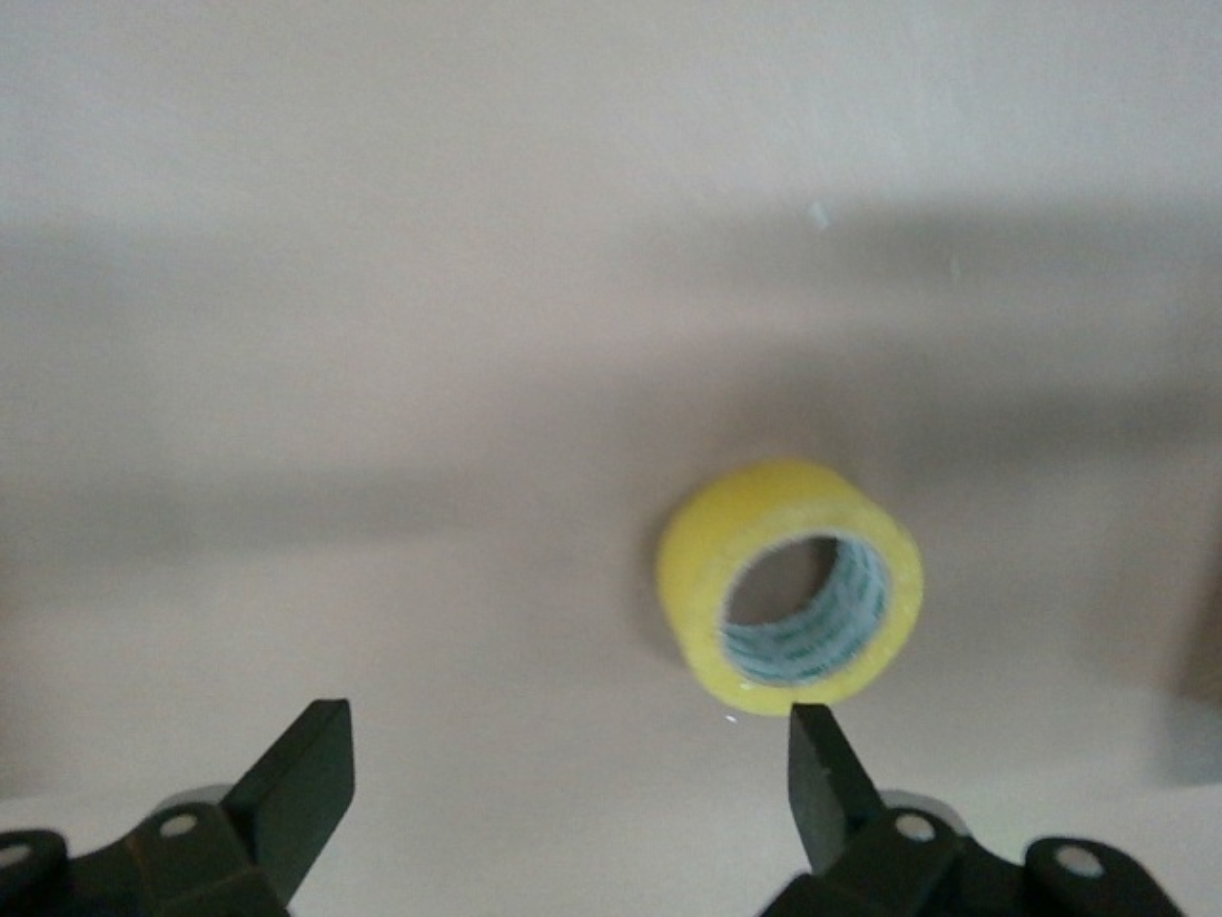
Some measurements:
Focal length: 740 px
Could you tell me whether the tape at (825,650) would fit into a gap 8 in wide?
Yes.
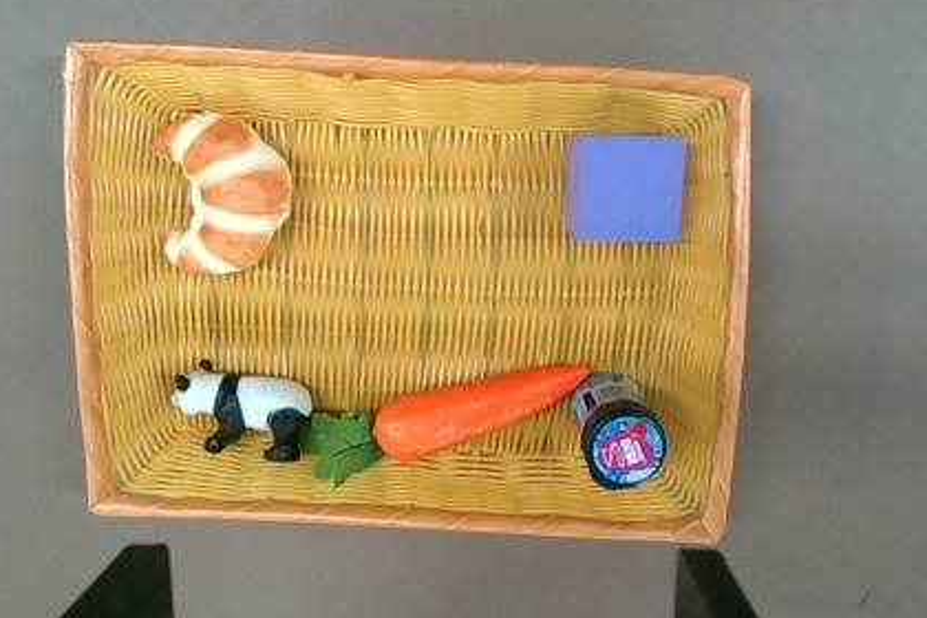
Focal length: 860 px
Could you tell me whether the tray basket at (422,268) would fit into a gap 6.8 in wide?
No.
